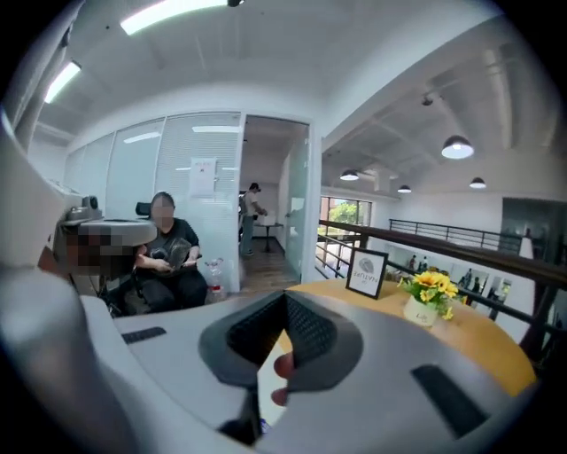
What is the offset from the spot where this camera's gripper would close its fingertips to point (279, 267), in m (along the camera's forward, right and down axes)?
(2.173, -0.078, 0.672)

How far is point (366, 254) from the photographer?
1.484 ft

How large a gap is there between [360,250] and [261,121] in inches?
73.08

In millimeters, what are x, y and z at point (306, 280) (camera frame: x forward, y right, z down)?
(1621, 288, 698)

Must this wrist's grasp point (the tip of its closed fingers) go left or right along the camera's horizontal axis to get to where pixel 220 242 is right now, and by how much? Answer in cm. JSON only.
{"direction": "left", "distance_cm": 71.2}

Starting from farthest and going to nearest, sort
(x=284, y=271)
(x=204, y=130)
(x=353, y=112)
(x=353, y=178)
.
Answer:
1. (x=353, y=178)
2. (x=284, y=271)
3. (x=204, y=130)
4. (x=353, y=112)

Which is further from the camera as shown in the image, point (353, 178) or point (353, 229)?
point (353, 178)

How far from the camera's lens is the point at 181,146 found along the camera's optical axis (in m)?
1.176

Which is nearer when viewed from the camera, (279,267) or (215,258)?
(215,258)

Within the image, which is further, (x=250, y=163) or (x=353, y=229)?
(x=250, y=163)

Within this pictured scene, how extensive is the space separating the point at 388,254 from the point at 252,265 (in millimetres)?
2189

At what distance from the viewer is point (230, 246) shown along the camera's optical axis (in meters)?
1.433

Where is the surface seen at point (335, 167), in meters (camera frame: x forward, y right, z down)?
(3.889, 1.616, -1.868)

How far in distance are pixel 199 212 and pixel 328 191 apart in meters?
3.612

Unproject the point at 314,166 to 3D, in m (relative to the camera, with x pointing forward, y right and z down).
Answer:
(1.464, 0.347, -0.698)

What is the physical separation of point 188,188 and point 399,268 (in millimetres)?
2004

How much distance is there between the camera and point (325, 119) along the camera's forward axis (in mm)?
1357

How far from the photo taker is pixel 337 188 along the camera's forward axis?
3992 mm

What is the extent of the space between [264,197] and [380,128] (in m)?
3.421

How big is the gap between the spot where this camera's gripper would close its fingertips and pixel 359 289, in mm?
509

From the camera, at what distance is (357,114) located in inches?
36.02

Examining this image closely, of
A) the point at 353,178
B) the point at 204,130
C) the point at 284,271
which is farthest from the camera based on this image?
the point at 353,178

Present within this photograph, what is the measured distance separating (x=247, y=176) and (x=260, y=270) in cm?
258.2

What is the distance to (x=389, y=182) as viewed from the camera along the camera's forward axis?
316.8cm

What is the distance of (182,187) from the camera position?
124.6cm

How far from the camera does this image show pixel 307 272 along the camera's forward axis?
1.606 metres

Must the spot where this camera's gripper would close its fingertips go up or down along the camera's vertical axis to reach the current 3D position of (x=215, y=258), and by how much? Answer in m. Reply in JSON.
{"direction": "down", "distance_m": 0.320}
